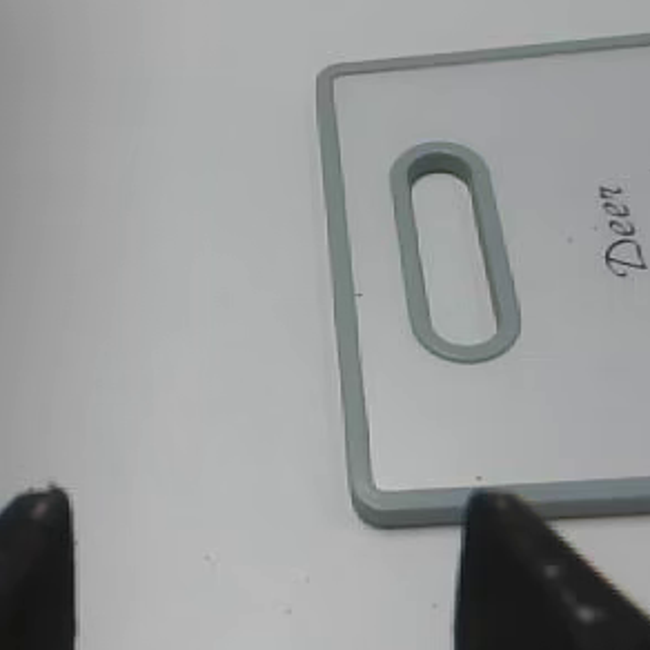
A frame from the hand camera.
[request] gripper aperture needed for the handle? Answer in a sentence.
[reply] The real-world width of the handle is close to 0.040 m.
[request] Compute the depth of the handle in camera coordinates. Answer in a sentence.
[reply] The range from the camera to the handle is 0.451 m.
